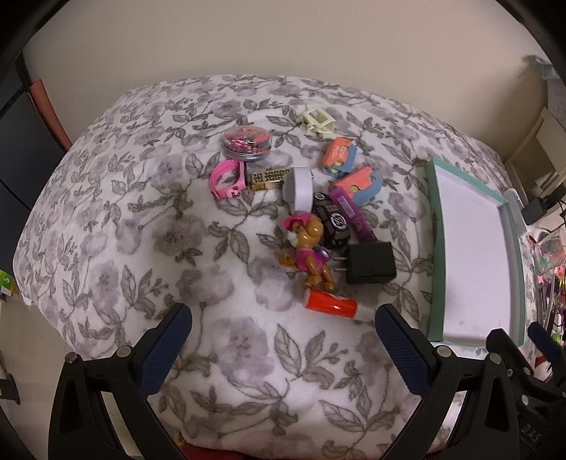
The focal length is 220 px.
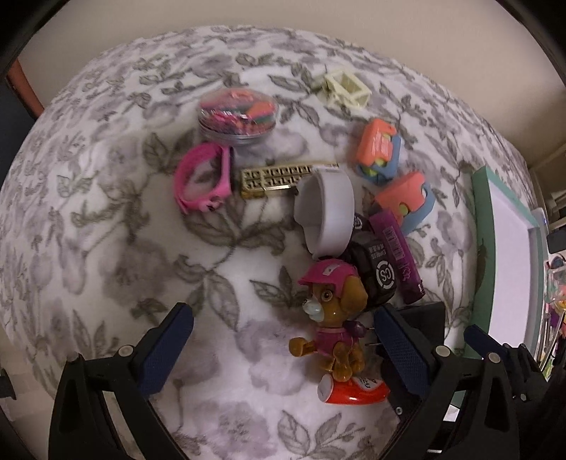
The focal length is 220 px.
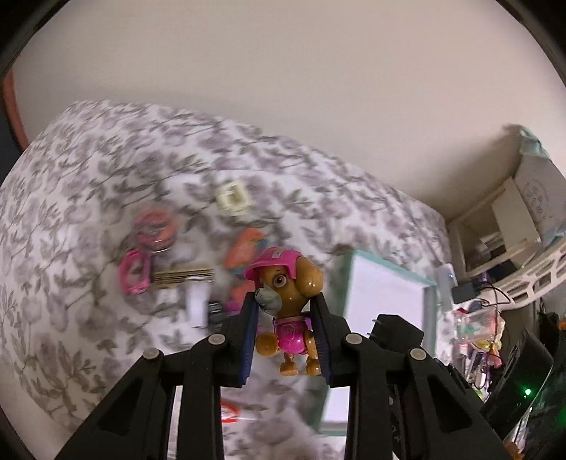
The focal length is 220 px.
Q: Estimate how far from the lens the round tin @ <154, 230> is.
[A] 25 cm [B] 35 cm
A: [A]
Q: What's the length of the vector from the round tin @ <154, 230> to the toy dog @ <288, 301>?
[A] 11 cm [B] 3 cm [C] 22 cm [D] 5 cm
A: [C]
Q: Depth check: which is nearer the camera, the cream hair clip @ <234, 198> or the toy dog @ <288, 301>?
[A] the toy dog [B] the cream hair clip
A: [A]
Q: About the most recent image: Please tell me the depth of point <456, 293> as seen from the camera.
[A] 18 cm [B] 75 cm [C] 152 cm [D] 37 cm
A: [D]
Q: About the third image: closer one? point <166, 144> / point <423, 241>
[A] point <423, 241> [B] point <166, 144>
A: [B]
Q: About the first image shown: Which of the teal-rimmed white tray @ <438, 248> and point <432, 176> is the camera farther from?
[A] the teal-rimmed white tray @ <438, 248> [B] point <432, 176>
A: [B]
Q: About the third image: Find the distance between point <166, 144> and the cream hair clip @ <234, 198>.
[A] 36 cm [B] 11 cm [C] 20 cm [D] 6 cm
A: [C]
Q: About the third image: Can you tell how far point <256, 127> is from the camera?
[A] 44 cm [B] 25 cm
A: [A]
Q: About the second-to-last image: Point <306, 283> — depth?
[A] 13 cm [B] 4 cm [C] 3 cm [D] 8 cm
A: [A]
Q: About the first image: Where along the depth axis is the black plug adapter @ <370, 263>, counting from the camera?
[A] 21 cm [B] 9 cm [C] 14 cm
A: [A]
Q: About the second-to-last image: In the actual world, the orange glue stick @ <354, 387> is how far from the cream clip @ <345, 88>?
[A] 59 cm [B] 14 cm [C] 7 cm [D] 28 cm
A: [D]
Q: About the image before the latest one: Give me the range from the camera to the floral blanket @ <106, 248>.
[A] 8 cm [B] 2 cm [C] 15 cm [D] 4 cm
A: [C]
